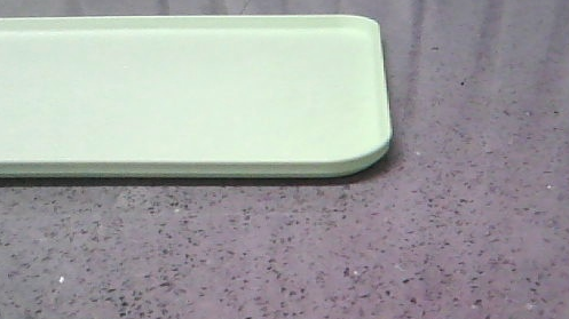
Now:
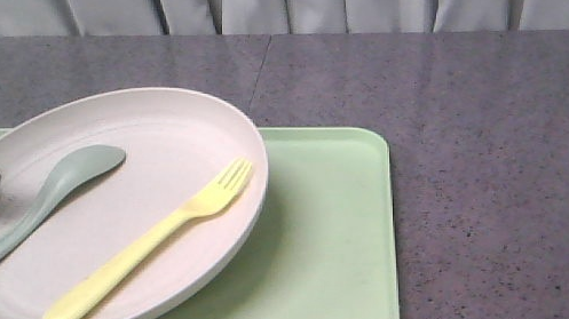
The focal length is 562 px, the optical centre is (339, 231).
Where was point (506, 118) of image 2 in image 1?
[498, 20]
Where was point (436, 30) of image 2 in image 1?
out of view
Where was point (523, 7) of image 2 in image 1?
out of view
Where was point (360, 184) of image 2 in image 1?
[350, 54]
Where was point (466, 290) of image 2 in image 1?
[460, 115]
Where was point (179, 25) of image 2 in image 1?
out of view
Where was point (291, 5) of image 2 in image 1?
out of view
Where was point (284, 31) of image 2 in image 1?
out of view
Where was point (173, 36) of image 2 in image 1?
out of view
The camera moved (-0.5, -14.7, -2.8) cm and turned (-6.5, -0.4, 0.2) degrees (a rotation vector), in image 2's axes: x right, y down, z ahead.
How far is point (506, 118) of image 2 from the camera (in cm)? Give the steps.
Match in image 1: (498, 20)
Lens distortion: small
Without the rotation = (498, 20) rotated by (6.5, 0.4, -0.2) degrees = (510, -57)
Disparity in y = -57 - 118 = -175 px
Pixels from centre = -57 - 231 = -288 px
Depth = (focal length · move down - pixels from centre · move ahead) / disparity = (562 · (-14.7) - (-288) · (-2.8)) / (-175) = (-8261.4 - 806.4) / (-175) = -9067.8 / (-175) = 51.8 cm
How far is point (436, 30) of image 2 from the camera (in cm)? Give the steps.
Match in image 1: out of view, so can't triangulate
Depth by eye ≈ 68.1 cm
